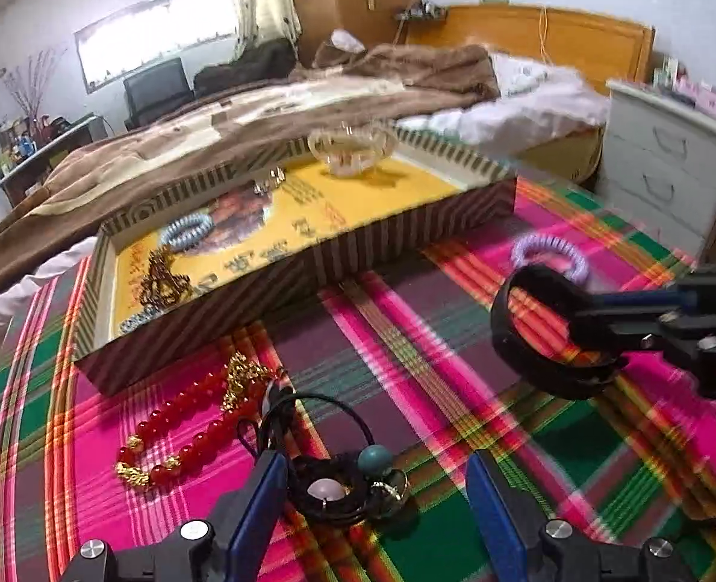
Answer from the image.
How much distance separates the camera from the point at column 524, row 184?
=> Approximately 321 mm.
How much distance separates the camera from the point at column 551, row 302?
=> Approximately 150 mm.
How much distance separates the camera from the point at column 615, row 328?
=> Approximately 123 mm.
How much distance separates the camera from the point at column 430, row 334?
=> Approximately 188 mm.
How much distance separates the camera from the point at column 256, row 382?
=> Approximately 169 mm.
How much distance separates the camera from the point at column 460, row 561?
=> Approximately 100 mm.
